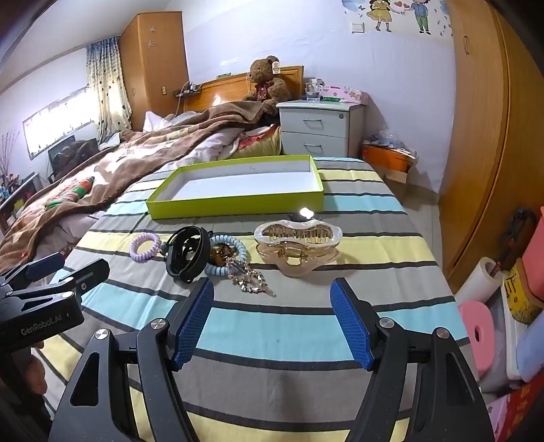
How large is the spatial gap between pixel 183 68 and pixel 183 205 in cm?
242.0

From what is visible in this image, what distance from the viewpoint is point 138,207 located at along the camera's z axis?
35.6cm

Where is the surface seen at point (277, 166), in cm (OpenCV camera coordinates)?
(1.5, -12.1, 39.9)

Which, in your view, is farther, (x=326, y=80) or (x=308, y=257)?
(x=326, y=80)

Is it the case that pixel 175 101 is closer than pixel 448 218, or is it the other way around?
pixel 448 218

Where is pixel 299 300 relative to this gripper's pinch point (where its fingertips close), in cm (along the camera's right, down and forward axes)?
(2.5, 3.0, 5.4)

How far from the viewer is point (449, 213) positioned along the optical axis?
31.50 inches

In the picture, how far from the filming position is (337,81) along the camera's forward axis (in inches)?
43.87

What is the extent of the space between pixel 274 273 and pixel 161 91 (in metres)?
2.39

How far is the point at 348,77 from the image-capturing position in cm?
105.4

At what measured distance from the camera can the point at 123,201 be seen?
0.39m

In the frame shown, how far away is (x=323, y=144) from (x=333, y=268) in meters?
0.94

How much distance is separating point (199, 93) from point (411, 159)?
6.548ft

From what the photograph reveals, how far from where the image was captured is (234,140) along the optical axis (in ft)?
3.25

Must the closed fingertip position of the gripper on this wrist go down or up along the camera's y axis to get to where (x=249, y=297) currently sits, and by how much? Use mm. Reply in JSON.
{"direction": "down", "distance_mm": 28}

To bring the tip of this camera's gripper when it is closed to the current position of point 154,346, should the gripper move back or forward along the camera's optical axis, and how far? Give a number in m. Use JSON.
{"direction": "back", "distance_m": 0.071}

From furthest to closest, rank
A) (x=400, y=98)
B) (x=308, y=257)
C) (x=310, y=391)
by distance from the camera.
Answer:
1. (x=400, y=98)
2. (x=308, y=257)
3. (x=310, y=391)

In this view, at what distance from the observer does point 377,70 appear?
91.7 cm

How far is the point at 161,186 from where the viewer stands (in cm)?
34.4

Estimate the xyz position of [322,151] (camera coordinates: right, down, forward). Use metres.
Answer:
(0.275, -0.403, 1.023)

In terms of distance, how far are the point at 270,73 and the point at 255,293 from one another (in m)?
1.34

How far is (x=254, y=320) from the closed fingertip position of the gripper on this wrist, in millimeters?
62

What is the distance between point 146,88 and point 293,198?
90.35 inches

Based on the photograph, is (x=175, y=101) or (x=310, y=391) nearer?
(x=310, y=391)

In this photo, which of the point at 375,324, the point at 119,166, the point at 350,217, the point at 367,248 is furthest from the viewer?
the point at 119,166

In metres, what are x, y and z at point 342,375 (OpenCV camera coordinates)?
(0.054, 0.110, 0.123)

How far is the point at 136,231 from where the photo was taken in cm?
29.0
